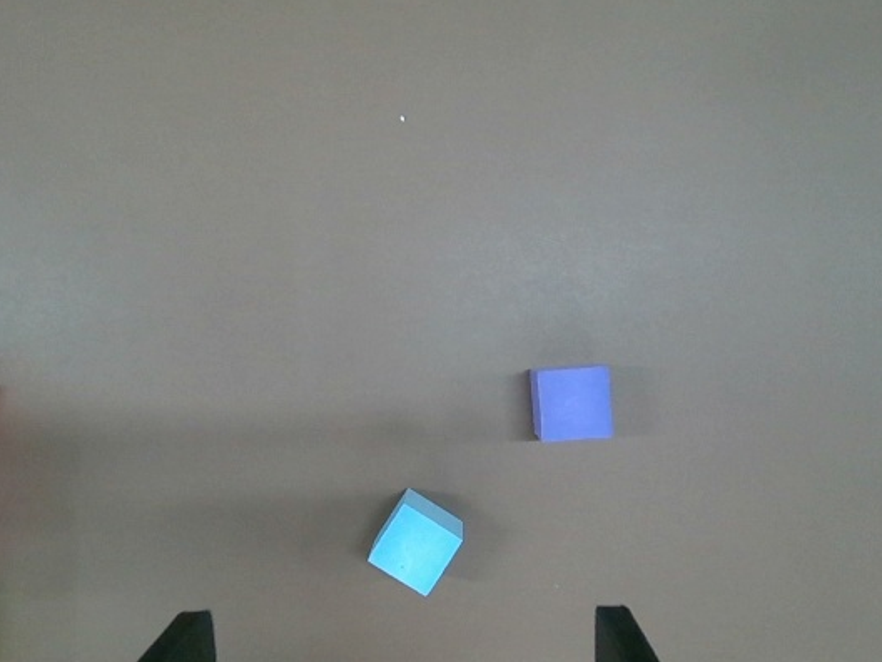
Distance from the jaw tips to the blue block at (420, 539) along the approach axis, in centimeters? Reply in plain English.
Approx. 37.1 cm.
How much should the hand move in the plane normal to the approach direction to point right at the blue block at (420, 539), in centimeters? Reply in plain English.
It's 0.9 cm to the left and 11.5 cm down.
